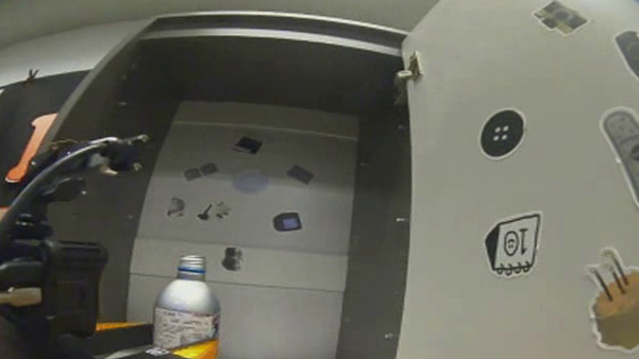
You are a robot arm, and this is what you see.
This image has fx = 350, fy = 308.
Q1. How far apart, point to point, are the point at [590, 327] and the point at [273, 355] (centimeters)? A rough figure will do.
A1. 45 centimeters or so.

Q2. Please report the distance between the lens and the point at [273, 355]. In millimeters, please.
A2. 432 millimeters.

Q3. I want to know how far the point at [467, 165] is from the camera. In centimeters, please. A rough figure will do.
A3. Estimated at 23 centimeters.

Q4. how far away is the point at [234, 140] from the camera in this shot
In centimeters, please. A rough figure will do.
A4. The point at [234, 140] sits about 54 centimeters away.

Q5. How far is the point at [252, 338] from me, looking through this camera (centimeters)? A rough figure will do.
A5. Somewhere near 44 centimeters.

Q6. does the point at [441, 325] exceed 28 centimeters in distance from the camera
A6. no

